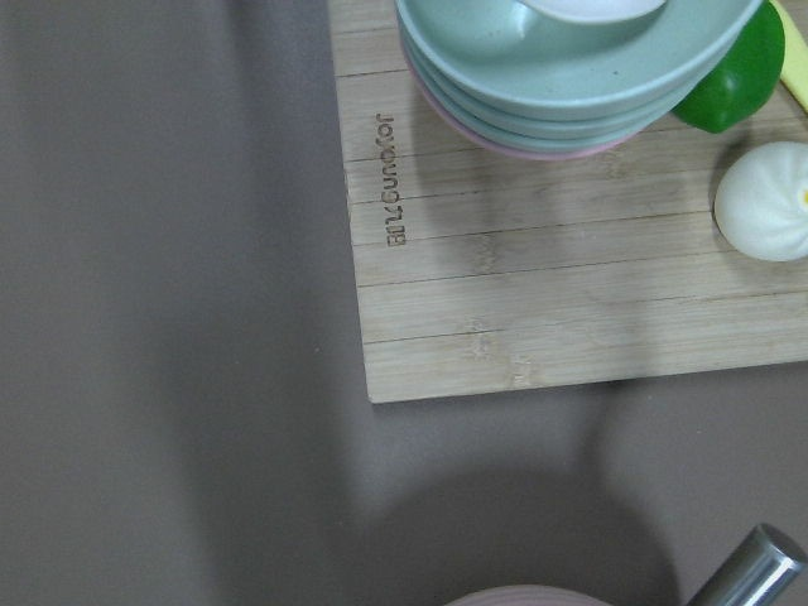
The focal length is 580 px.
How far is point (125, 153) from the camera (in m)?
0.330
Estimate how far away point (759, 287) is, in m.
0.315
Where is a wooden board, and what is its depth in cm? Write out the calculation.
Pixel: (587, 270)
Edges: (347, 202), (726, 166)
Apparent span = √((726 - 347)² + (202 - 166)²) = 381 px
True span ≈ 20.4 cm
Depth = focal length × true span / apparent span = 580 × 20.4 / 381 = 31.1 cm
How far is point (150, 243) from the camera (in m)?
0.331
